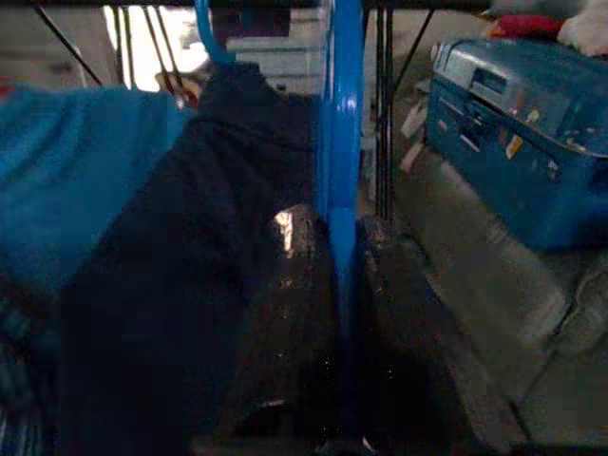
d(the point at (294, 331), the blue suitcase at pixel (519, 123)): 70.6cm.
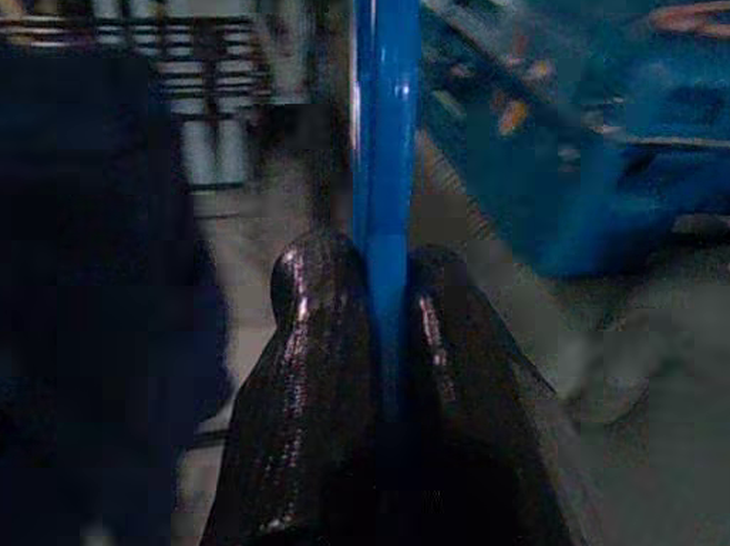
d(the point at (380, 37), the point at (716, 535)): 59.7cm.
